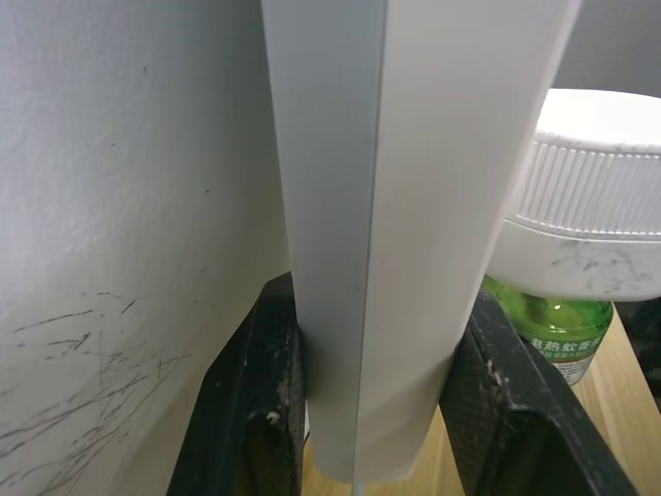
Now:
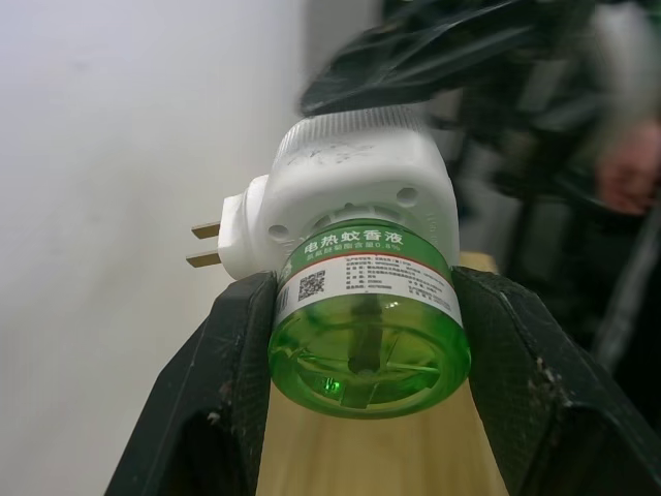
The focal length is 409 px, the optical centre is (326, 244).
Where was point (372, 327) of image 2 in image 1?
moved
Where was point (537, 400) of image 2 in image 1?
on the gripper
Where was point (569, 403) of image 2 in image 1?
on the gripper
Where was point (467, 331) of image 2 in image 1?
on the gripper
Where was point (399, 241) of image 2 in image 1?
moved
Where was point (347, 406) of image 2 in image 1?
moved
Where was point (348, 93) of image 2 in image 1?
moved
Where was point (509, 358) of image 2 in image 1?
on the gripper
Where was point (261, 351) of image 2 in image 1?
on the gripper
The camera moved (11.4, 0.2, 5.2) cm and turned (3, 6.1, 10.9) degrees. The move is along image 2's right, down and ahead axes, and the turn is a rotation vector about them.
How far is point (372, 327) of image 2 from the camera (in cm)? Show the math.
Match in image 1: it moved, so can't triangulate
Depth ~ 7.4 cm
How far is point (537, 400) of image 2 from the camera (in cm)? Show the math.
Match in image 1: it moves with the camera, so can't triangulate
Depth ~ 6.1 cm
